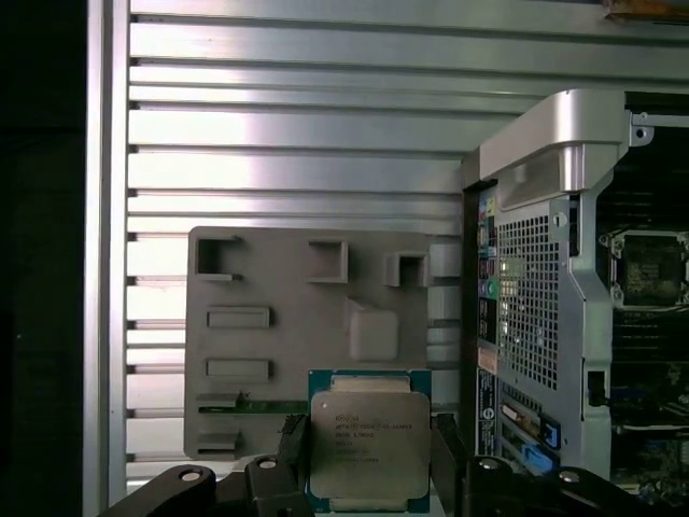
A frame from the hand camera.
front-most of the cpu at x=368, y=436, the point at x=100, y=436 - The cpu at x=368, y=436.
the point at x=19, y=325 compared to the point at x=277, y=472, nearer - The point at x=277, y=472.
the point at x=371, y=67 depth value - 15.7 inches.
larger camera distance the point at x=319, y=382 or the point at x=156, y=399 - The point at x=156, y=399.
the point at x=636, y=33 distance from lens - 16.4 inches.
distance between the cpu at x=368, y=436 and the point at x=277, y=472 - 2.1 inches.
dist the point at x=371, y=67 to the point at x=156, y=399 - 14.3 inches.
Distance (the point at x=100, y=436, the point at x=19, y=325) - 40.6 inches.
